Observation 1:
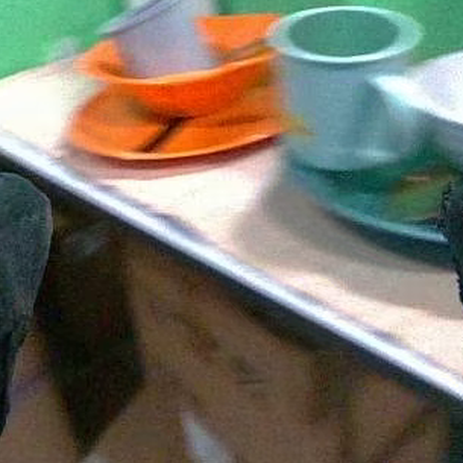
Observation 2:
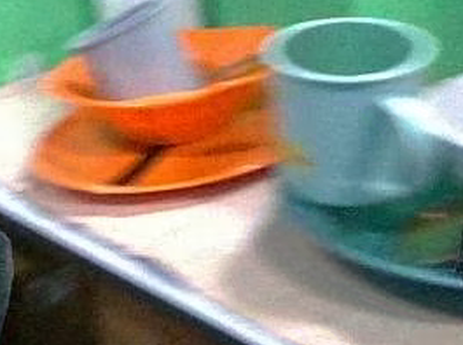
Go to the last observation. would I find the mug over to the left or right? Right
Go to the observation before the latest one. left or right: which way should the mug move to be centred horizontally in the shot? Left
